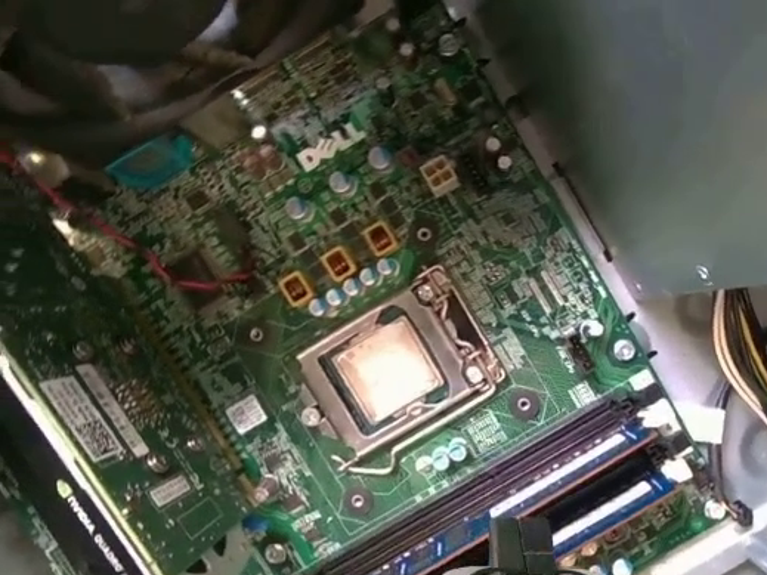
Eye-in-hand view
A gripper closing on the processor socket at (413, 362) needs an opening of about 67mm.
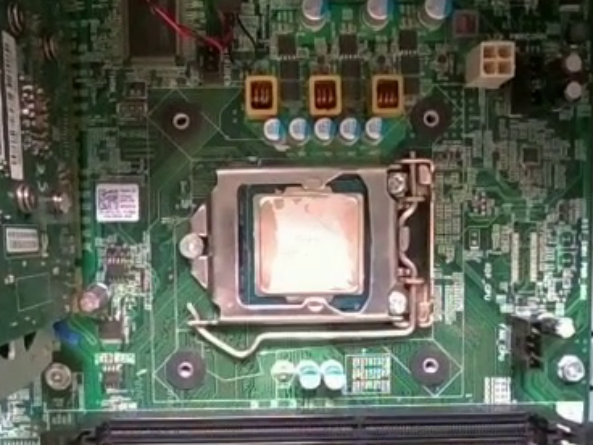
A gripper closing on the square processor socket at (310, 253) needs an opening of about 31mm.
